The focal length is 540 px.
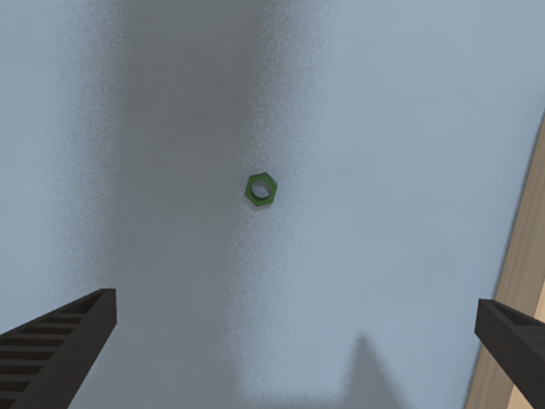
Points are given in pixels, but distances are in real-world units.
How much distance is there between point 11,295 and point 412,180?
193 mm

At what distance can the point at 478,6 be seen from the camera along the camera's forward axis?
0.216m

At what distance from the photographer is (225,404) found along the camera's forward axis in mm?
266

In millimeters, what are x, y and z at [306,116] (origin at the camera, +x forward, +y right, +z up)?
(230, 15, 37)

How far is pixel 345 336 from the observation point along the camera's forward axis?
0.831 ft

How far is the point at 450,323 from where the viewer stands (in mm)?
249

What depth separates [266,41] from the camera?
224 millimetres

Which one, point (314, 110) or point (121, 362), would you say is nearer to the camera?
point (314, 110)

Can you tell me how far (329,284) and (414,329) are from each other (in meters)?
0.046

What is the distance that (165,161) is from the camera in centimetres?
23.8

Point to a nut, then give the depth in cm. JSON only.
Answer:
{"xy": [258, 199], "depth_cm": 23.4}

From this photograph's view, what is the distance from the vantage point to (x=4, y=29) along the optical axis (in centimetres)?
22.8

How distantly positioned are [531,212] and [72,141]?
19.7cm

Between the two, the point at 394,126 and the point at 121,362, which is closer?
the point at 394,126

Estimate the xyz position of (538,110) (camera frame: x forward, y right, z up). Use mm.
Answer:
(224, 110, 39)

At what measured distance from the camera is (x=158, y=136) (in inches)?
9.27
